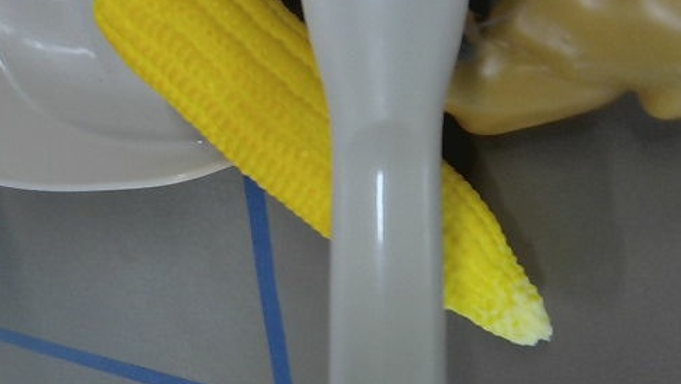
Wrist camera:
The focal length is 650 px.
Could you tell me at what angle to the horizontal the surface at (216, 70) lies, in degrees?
21°
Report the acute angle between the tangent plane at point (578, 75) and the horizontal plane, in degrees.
17°
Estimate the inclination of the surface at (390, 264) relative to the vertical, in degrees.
53°
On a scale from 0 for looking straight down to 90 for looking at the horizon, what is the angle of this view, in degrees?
35°
